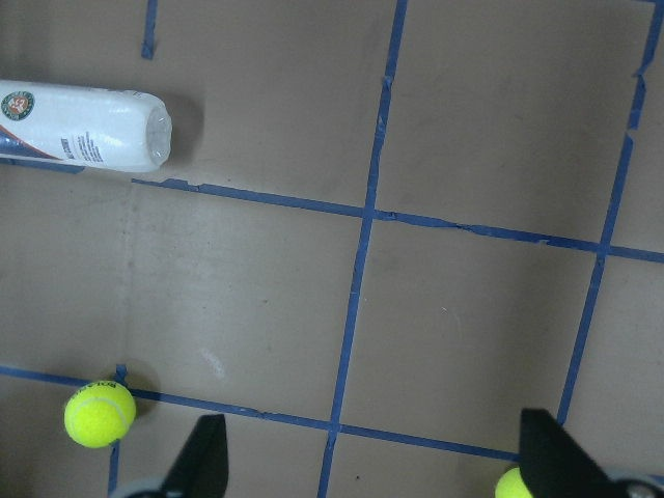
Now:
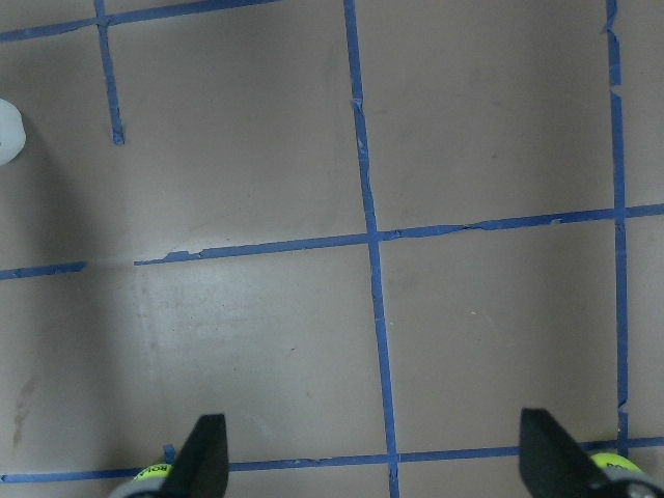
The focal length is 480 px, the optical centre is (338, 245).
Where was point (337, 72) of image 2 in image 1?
[376, 45]
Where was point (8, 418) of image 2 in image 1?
out of view
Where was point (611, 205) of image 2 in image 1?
[597, 240]
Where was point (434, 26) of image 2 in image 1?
[479, 26]
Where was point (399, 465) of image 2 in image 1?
[339, 435]
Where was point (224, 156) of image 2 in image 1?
[246, 98]
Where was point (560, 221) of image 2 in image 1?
[547, 243]
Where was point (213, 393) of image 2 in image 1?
[177, 325]
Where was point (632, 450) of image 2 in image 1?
hidden
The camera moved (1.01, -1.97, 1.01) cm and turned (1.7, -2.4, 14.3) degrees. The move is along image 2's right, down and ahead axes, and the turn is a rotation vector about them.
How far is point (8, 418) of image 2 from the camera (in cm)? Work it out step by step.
Same point in image 1: out of view, so can't triangulate
Depth by eye ≈ 54.2 cm
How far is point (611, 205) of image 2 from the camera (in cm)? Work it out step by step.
Same point in image 1: (597, 240)
Lens distortion: small
Without the rotation = (597, 240) rotated by (-1.7, 2.4, -14.3) degrees = (615, 186)
Parallax in y = 186 - 205 = -19 px
Pixels from centre = 186 - 245 = -59 px
Depth = (focal length × move down - pixels from centre × move ahead) / parallax = (480 × (-1.97) - (-59) × 1.01) / (-19) = (-945.6 - (-59.59)) / (-19) = -886.01 / (-19) = 46.6 cm
